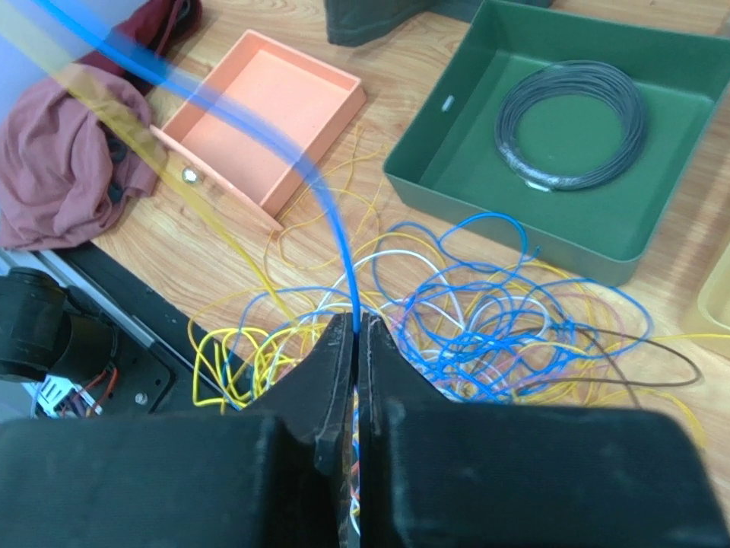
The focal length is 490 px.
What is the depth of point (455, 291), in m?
0.40
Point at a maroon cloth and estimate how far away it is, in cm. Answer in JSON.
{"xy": [54, 170], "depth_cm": 56.7}
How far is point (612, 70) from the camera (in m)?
0.40
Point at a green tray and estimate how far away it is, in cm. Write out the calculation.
Pixel: (591, 225)
Edges: (450, 61), (679, 178)
Apparent span = √((679 - 450)² + (178 - 61)²) = 257 px
Real span ≈ 20.0 cm
Depth = focal length × real span / apparent span = 490 × 20.0 / 257 = 38.1 cm
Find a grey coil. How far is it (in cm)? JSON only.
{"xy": [591, 78], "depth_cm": 41.4}
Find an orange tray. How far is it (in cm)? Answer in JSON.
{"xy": [304, 96], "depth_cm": 53.7}
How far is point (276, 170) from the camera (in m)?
0.51
